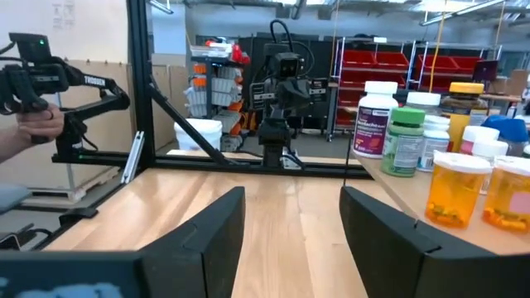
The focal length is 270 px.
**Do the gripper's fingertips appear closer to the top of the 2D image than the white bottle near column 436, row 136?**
no

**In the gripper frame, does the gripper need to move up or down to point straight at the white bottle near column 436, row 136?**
down

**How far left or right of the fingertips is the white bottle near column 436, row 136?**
right 242 mm

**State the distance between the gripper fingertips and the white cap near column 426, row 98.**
429 mm

